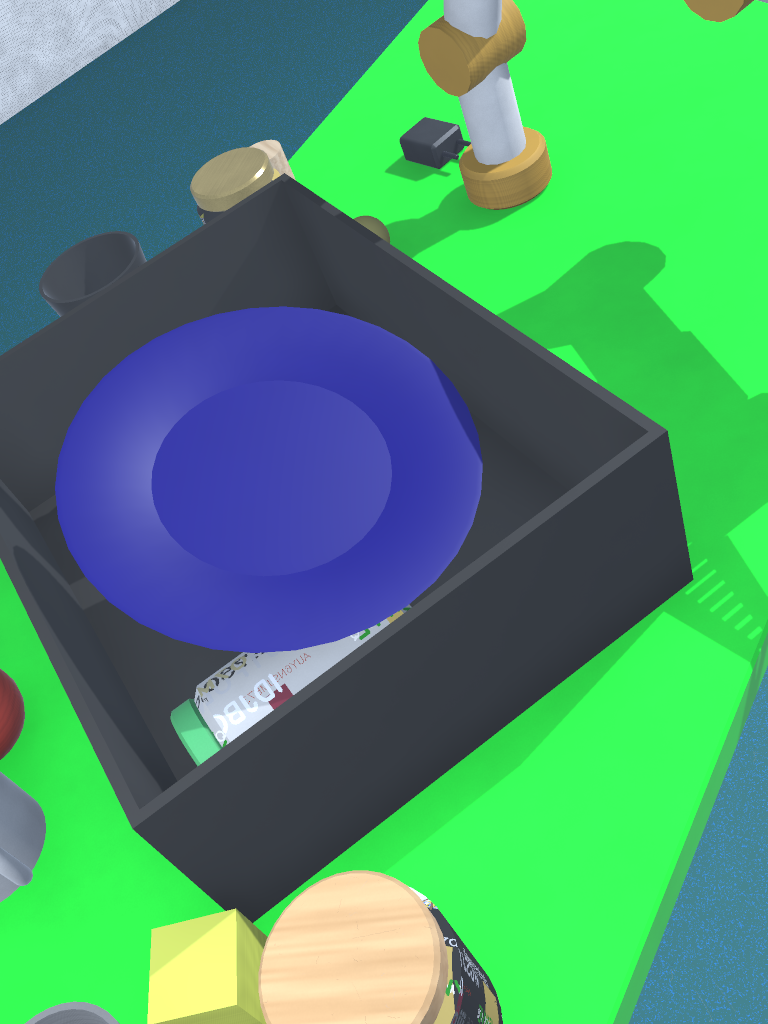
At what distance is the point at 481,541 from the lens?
64.8 cm

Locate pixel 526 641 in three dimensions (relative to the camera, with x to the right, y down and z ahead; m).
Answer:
(0.071, 0.065, 0.534)

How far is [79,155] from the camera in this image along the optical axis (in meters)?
2.86

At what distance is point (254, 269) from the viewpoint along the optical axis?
79.7 cm

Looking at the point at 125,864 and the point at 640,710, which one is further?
the point at 125,864

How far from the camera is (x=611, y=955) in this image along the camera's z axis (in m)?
0.47

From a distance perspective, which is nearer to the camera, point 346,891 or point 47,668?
point 346,891

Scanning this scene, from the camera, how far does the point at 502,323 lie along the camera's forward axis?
59.0 cm

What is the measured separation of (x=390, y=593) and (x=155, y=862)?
0.20 m

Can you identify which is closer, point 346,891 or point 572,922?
point 346,891

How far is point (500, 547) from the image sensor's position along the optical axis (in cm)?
48.8

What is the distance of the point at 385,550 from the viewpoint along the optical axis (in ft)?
1.84

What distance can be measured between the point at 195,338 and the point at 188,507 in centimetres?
11.6

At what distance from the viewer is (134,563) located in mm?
553

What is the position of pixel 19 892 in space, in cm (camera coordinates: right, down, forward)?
(-20.3, 21.2, 59.4)

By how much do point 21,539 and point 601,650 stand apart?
364 millimetres

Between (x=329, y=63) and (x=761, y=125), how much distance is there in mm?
2135

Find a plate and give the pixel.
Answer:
[268, 479]
